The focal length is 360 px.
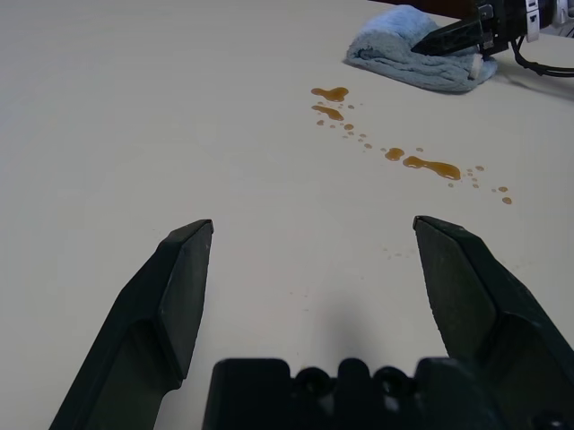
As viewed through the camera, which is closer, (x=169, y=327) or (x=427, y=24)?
(x=169, y=327)

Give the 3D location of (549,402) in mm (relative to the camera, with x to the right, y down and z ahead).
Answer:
(51, 37, 69)

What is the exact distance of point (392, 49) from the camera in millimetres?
421

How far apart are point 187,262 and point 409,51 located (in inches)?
16.70

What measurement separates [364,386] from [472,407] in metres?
0.017

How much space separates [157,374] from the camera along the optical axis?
0.088 metres

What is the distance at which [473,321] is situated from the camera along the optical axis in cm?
8.8

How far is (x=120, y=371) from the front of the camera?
7.2 cm

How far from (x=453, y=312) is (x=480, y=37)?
0.423 meters

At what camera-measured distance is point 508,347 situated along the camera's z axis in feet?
0.262

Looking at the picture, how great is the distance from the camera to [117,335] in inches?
2.91

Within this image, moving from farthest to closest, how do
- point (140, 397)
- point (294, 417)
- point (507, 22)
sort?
1. point (507, 22)
2. point (140, 397)
3. point (294, 417)

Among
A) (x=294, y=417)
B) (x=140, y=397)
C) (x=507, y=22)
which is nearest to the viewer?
(x=294, y=417)

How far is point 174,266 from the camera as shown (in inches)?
3.75

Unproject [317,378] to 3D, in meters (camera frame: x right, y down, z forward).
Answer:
(0.005, 0.029, 0.064)

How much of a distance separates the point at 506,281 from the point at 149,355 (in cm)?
9.0

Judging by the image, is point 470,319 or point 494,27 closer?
point 470,319

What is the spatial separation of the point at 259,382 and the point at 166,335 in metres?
0.034

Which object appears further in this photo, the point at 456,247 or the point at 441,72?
the point at 441,72

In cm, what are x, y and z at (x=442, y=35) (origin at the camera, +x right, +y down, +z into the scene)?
(18.2, -21.4, 41.4)

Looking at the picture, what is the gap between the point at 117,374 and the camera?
71 mm

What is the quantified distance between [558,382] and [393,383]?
0.112ft

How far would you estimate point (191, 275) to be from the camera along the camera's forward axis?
0.108 metres
